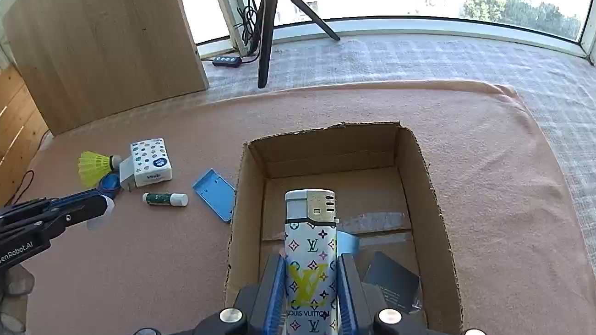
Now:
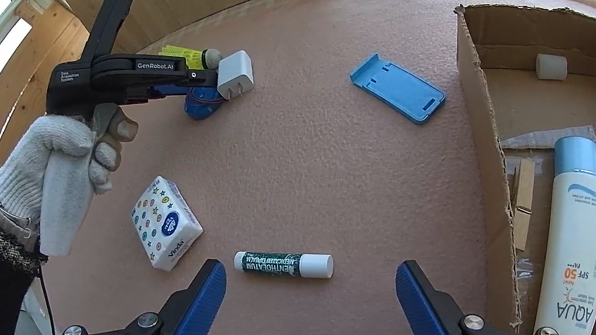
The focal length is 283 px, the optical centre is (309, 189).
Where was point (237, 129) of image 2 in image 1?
[126, 218]
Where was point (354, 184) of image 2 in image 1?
[184, 261]
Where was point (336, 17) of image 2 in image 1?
[199, 131]
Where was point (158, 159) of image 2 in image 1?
[79, 232]
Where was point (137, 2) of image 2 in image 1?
[72, 88]
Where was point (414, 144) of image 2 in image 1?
[221, 236]
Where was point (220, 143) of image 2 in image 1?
[116, 227]
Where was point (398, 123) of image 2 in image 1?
[214, 222]
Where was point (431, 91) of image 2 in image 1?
hidden
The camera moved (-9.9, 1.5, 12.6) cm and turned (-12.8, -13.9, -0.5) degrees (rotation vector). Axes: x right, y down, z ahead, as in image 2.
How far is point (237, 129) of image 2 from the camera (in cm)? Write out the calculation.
Match in image 1: (126, 218)
Lens distortion: too large to triangulate
Depth by eye ≈ 26.4 cm
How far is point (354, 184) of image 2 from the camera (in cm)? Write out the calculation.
Match in image 1: (184, 261)
Lens distortion: too large to triangulate
Depth by eye ≈ 20.1 cm
